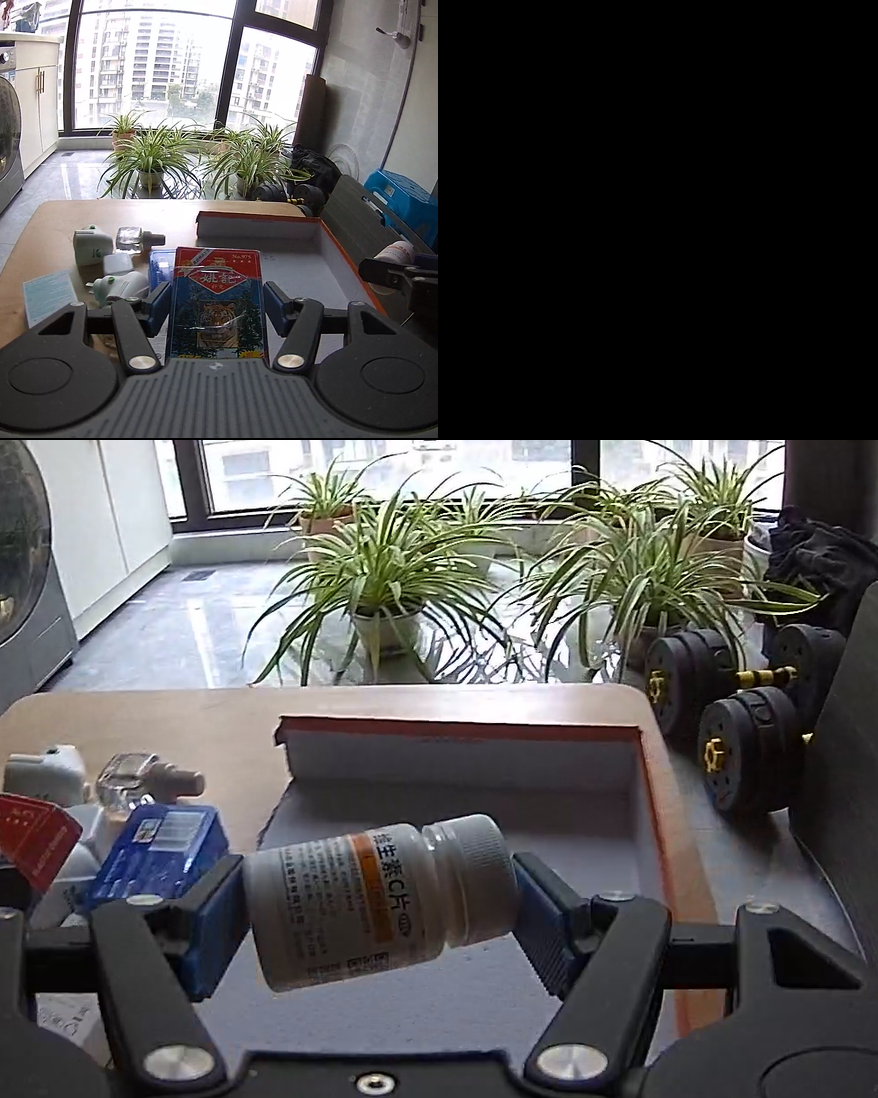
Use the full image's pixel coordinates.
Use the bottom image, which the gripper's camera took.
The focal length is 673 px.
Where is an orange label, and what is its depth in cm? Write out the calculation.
Location: (372, 907)
Edge pixels: (361, 834), (387, 942)
Size in the image = sqrt((387 - 361)^2 + (942 - 834)^2) = 111 px
Physical size: about 2.1 cm
Depth = focal length * physical size / size in the image = 673 * 2.1 / 111 = 12.7 cm
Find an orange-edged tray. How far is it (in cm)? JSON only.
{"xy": [660, 852], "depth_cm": 30.3}
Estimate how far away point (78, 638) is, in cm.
163.7
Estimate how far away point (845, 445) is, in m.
1.218
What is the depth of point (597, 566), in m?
1.148
